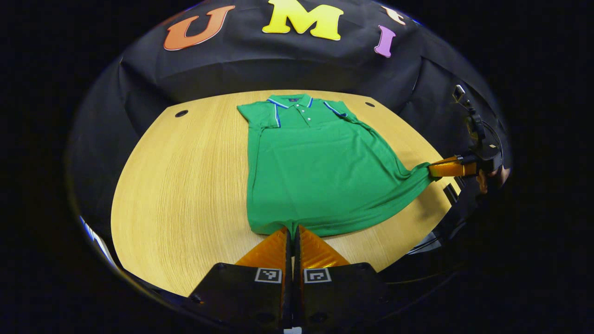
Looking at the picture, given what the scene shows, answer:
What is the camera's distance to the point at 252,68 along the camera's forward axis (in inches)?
17.32

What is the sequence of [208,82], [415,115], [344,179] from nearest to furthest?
1. [344,179]
2. [208,82]
3. [415,115]

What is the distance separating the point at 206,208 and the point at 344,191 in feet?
0.735

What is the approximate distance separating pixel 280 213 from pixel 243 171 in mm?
107

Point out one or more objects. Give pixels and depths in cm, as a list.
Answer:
- wooden table (185, 185): 21.0 cm
- green polo shirt (320, 167): 26.5 cm

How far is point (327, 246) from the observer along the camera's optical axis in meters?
0.103

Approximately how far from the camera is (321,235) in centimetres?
17.9

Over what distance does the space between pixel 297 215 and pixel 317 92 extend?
60.4 centimetres

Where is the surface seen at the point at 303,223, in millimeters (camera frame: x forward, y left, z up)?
(187, -10, -81)

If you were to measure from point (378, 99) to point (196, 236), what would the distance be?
3.321 feet

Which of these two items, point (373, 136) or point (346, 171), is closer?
point (346, 171)

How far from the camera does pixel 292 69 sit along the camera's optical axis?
0.486m

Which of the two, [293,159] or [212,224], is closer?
[212,224]

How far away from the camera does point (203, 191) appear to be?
209mm

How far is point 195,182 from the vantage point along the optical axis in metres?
0.218

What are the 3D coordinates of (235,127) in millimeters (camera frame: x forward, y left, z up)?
(333, 148, 120)

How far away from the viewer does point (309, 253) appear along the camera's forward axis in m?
0.093

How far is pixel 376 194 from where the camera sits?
0.235 m
